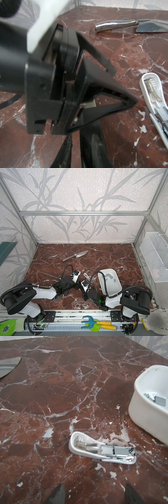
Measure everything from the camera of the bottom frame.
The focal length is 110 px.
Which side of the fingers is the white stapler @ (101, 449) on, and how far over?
Right 1.2 cm.
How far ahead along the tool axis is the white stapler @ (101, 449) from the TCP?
7.4 cm.
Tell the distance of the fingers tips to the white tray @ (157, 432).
16.0 cm.
